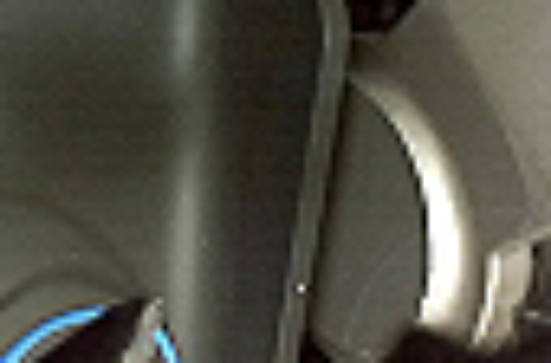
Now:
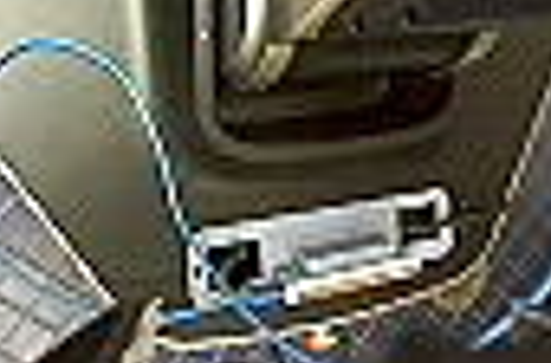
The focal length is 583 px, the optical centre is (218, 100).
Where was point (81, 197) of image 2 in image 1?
out of view
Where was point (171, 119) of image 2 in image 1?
out of view
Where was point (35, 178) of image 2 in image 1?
out of view
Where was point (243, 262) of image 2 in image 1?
out of view
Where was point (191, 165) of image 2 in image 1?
out of view
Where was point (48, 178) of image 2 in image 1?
out of view
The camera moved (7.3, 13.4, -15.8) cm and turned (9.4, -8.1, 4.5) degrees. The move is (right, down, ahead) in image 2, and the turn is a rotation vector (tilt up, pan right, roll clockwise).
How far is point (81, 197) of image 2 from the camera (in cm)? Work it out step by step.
Match in image 1: out of view, so can't triangulate
Estimated depth ≈ 35.9 cm
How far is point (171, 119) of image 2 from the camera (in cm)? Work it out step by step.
Match in image 1: out of view, so can't triangulate
Estimated depth ≈ 36.8 cm
